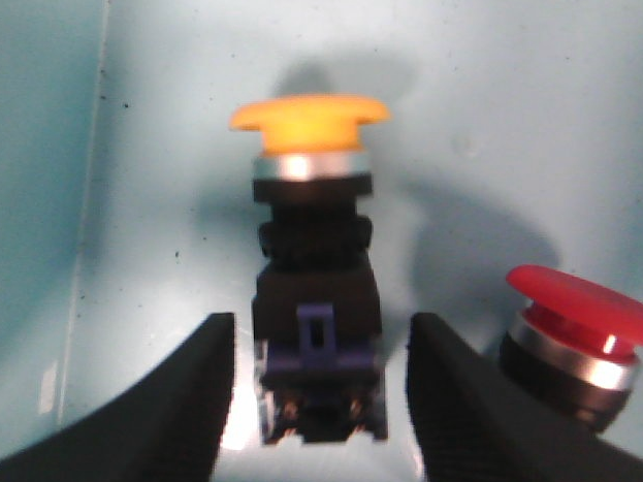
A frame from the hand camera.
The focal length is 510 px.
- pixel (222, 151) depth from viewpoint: 15 centimeters
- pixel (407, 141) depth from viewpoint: 15 centimeters
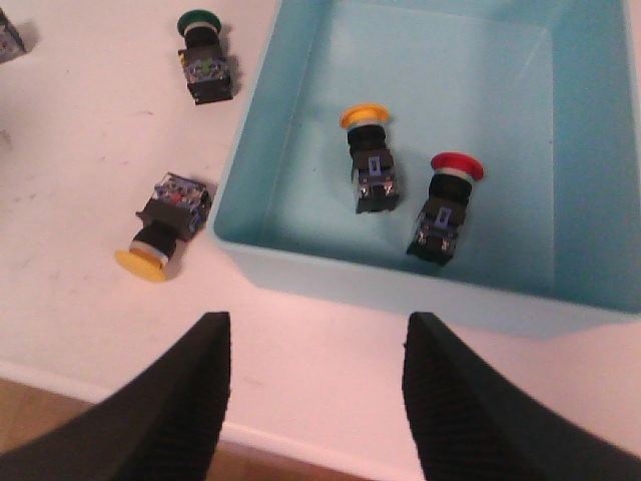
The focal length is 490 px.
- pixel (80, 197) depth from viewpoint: 39 centimeters
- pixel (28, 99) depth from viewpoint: 43 centimeters
